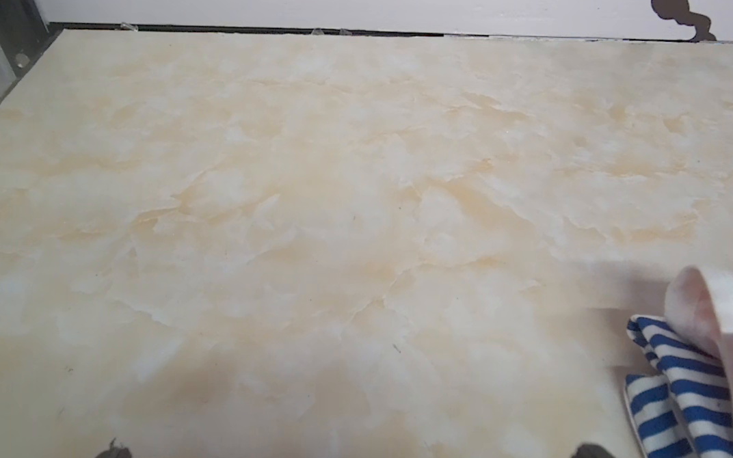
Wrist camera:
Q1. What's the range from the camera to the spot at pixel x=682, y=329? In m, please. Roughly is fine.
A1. 0.20 m

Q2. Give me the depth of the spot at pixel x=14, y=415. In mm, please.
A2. 172 mm

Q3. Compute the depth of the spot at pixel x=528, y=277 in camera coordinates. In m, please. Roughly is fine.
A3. 0.24 m

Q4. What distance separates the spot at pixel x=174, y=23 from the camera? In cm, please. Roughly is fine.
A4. 41 cm

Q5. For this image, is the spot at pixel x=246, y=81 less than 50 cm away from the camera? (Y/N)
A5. Y

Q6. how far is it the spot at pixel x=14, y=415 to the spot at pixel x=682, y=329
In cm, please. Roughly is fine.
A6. 27 cm

